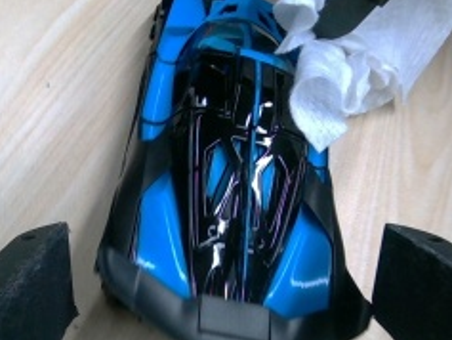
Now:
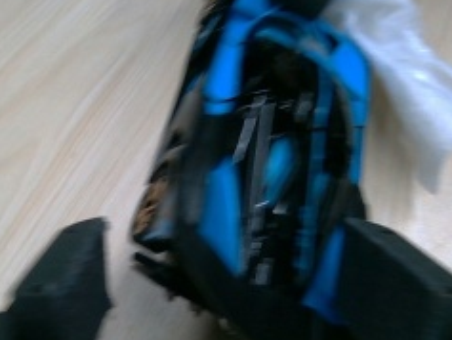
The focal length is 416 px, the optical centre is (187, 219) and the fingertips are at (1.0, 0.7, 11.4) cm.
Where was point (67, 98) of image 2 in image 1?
[37, 9]
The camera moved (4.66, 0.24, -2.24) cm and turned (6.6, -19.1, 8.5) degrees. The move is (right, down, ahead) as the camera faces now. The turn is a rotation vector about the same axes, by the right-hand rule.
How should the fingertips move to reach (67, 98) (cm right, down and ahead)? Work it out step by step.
In image 1: (37, 9)
Lens distortion: small
With the camera's turn undone = (37, 9) rotated by (-6.6, 19.1, -8.5) degrees = (162, 90)
Disparity in x = 162 − 67 = 95 px
Pixels from centre = 162 − 187 = -25 px
Depth = (focal length × move right − pixels from centre × move ahead) / disparity = (416 × 4.66 − (-25) × (-2.24)) / 95 = (1938.56 − 56) / 95 = 1882.56 / 95 = 19.8 cm
Right of the camera = (x − centre x) × depth / focal length = (67 − 187) × 19.8 / 416 = -5.7 cm
Down from the camera = (y − centre y) × depth / focal length = (98 − 219) × 19.8 / 416 = -5.8 cm
From the fingertips = (right, down, depth) − fingertips = (-5.7, -5.8, 19.8) − (1.0, 0.7, 11.4) = (-6.7, -6.5, 8.4) cm
Between the fingers? no
